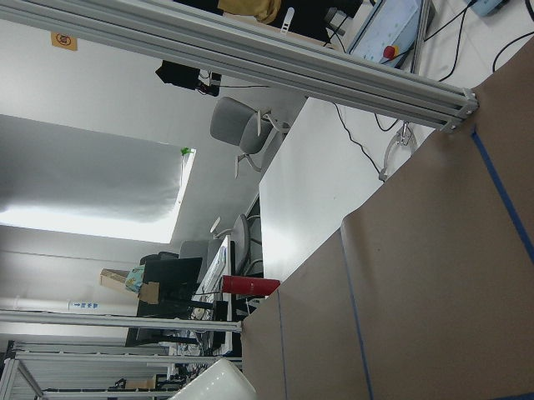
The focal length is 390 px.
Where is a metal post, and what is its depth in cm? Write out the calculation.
Location: (165, 29)
Edges: (232, 76), (246, 23)
Apparent size = √((246 − 232)² + (76 − 23)²) = 55 px
Actual size ≈ 6.4 cm
Distance from the camera = focal length × actual size ÷ apparent size = 390 × 6.4 ÷ 55 = 45.4 cm
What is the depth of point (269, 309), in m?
1.260
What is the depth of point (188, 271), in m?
2.251
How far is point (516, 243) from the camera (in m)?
0.485
